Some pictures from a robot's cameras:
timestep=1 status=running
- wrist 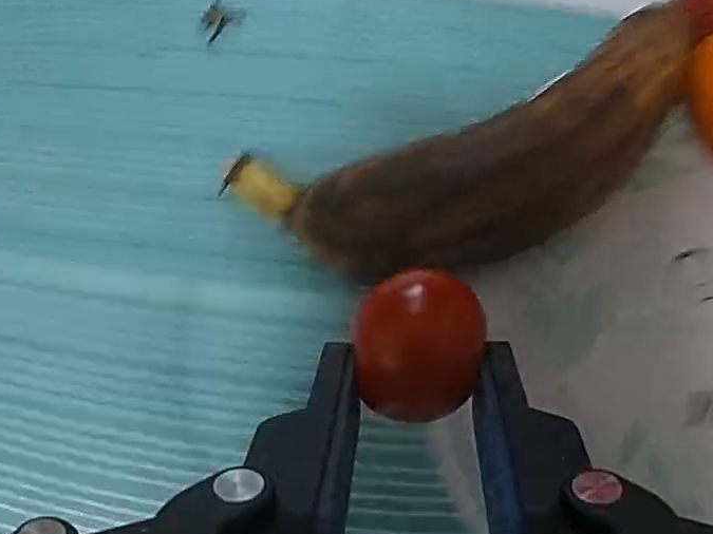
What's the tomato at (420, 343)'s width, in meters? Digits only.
0.022

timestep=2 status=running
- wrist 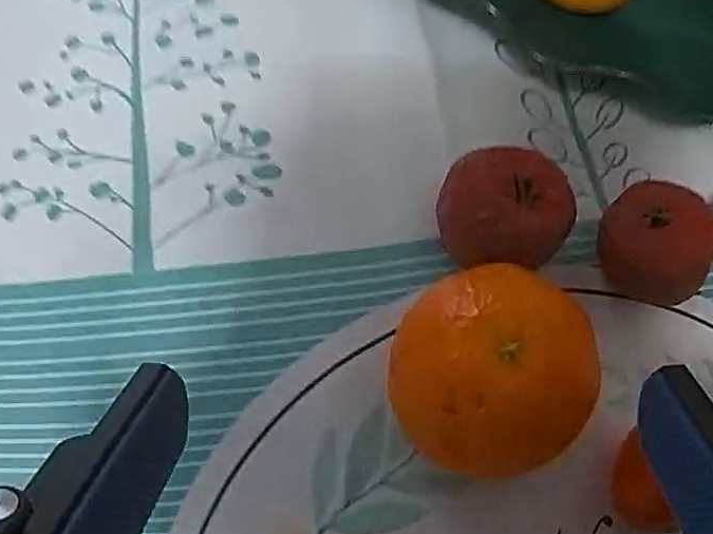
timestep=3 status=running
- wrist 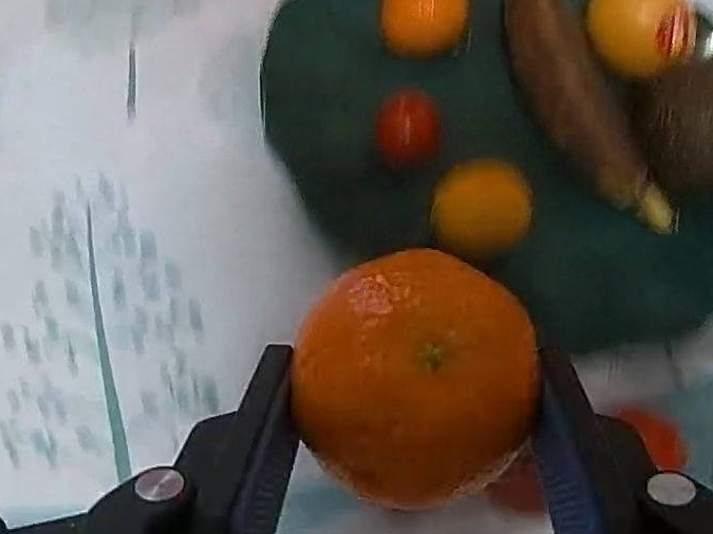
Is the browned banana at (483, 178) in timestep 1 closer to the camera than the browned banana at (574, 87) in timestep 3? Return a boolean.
True

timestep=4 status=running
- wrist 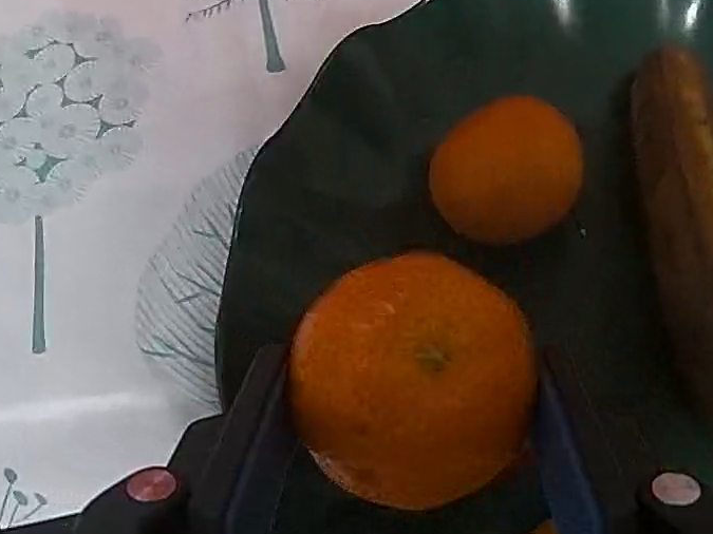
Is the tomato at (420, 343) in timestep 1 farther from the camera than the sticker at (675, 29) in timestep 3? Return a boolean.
False

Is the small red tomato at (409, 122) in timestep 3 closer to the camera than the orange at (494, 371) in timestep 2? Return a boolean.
False

